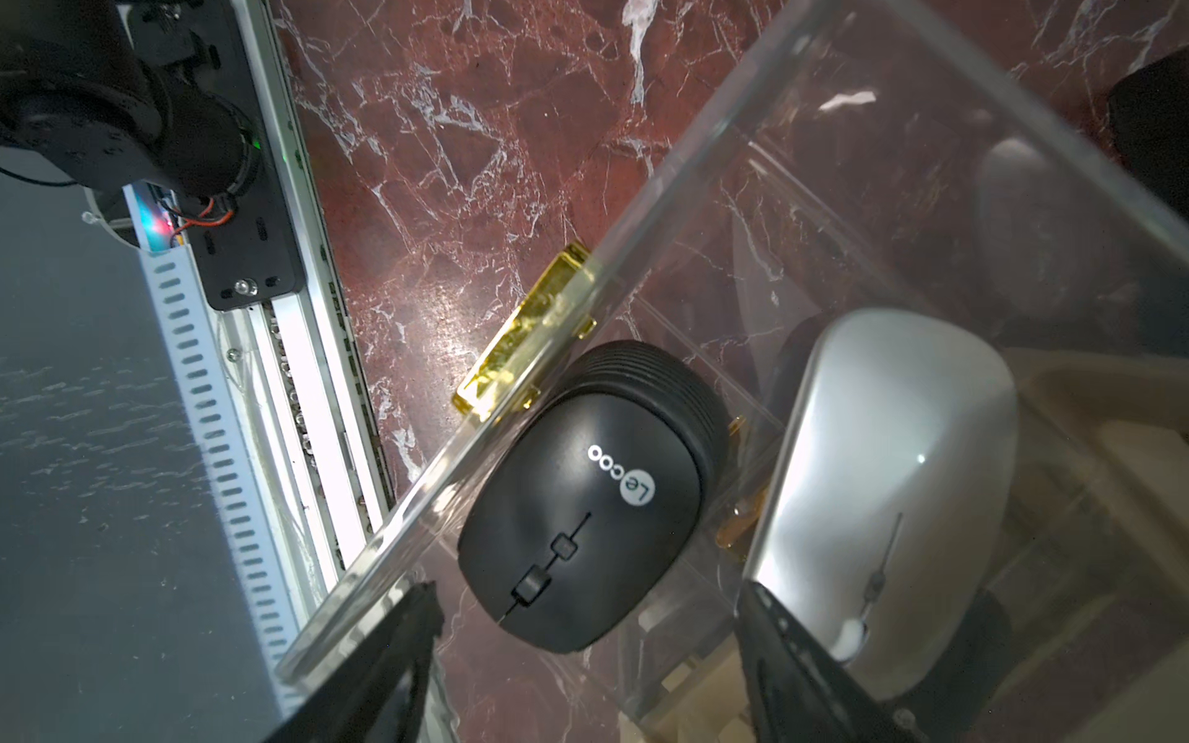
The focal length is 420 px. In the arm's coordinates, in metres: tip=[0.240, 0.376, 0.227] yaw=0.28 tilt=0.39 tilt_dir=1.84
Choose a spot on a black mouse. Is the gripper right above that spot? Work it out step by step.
Black mouse: at (579, 524)
Spot straight below the gripper: (586, 552)
Gap right in the picture ≈ -0.002 m
Gap up in the picture ≈ 0.008 m
Picture right, in the arm's axes = (cos(yaw), sin(yaw)) = (cos(0.28), sin(0.28)) = (0.961, 0.276)
Picture up, in the arm's axes = (-sin(yaw), cos(yaw)) = (-0.276, 0.961)
Move = gap right · picture right + gap up · picture up = -0.002 · (0.961, 0.276) + 0.008 · (-0.276, 0.961) = (-0.004, 0.007) m
Goal = tip + move = (0.240, 0.376) + (-0.004, 0.007) = (0.236, 0.383) m
Distance to move = √((-0.004)² + 0.007²) = 0.008 m
Lined up (within 0.02 m)? 0.008 < 0.02, so yes
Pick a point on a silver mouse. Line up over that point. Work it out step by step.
Silver mouse: at (877, 530)
Spot straight below the gripper: (586, 552)
Gap right in the picture ≈ 0.078 m
Gap up in the picture ≈ 0.009 m
Picture right, in the arm's axes = (cos(yaw), sin(yaw)) = (cos(0.28), sin(0.28)) = (0.961, 0.276)
Picture up, in the arm's axes = (-sin(yaw), cos(yaw)) = (-0.276, 0.961)
Move = gap right · picture right + gap up · picture up = 0.078 · (0.961, 0.276) + 0.009 · (-0.276, 0.961) = (0.072, 0.030) m
Goal = tip + move = (0.240, 0.376) + (0.072, 0.030) = (0.312, 0.406) m
Distance to move = √(0.072² + 0.030²) = 0.078 m
Lined up before moving (within 0.02 m)? 0.078 ≥ 0.02, so no
